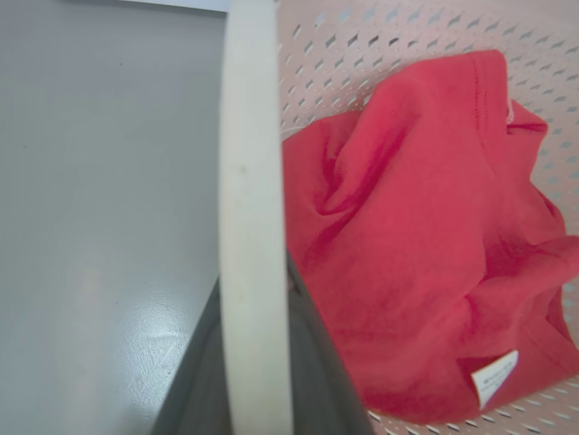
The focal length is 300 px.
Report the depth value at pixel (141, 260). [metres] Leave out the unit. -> 0.198
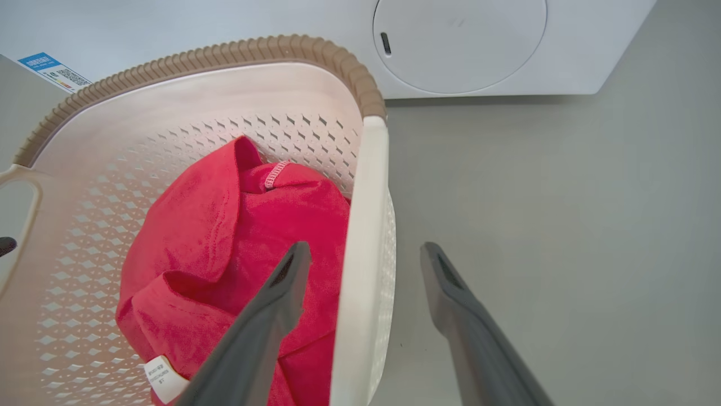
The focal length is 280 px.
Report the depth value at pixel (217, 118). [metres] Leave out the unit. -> 0.194
